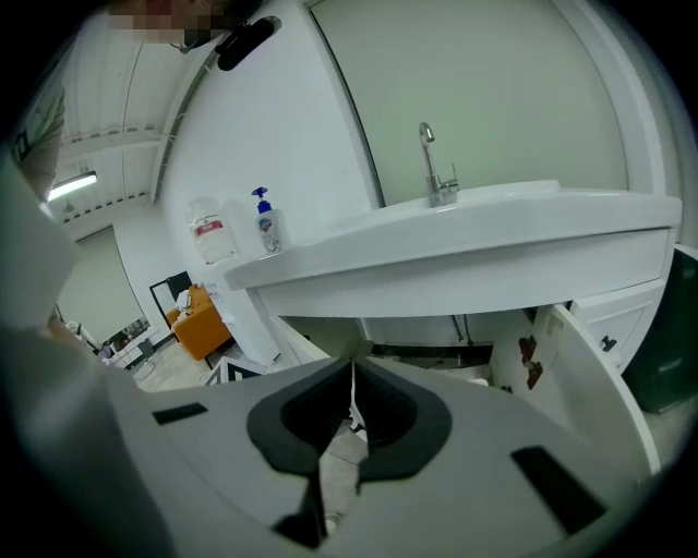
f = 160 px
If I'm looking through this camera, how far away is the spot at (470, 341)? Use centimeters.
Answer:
about 57.9 cm
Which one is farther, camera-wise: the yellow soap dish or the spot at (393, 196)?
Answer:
No yellow soap dish in view, so I can't say.
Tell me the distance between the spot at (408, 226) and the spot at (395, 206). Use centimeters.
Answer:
about 48.9 cm
